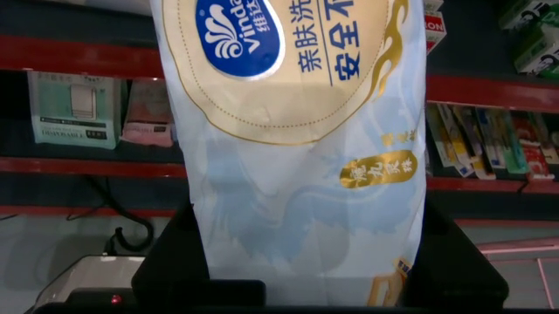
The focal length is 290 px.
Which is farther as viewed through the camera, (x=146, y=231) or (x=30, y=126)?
(x=146, y=231)

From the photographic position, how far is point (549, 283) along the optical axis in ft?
1.779

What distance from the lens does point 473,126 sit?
828 mm

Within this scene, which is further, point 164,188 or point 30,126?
point 164,188

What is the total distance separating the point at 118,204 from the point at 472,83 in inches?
42.64

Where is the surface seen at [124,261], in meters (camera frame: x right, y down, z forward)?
(-0.520, 0.352, 0.979)

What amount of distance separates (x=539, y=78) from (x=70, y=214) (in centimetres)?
128.2

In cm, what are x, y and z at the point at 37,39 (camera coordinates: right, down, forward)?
(-25.6, -12.8, 30.7)

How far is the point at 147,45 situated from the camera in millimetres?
318

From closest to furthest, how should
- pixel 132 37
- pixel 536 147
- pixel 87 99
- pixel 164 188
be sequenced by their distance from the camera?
pixel 132 37 → pixel 87 99 → pixel 536 147 → pixel 164 188

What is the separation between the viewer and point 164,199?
1.059m

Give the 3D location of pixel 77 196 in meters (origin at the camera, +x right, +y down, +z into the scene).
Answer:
(-0.692, 0.133, 0.993)

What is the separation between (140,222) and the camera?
1.049m

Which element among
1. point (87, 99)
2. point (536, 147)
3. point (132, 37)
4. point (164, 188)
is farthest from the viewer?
point (164, 188)

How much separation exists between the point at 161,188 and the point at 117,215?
0.571ft

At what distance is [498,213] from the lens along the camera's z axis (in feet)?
3.803

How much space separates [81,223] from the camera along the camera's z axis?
1046 mm

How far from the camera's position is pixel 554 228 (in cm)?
122.5

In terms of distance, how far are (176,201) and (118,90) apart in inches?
19.61

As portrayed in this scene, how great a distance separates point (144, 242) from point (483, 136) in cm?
117.2

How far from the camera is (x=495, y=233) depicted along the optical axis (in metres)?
1.212

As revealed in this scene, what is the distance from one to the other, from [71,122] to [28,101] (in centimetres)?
15.2

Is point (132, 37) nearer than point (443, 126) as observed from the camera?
Yes
